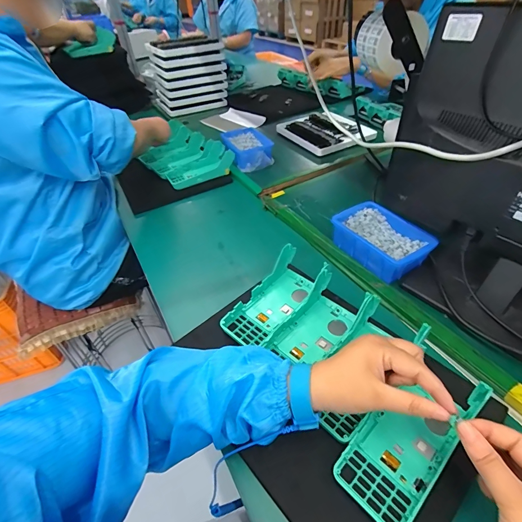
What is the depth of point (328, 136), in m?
0.92
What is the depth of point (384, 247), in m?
0.50
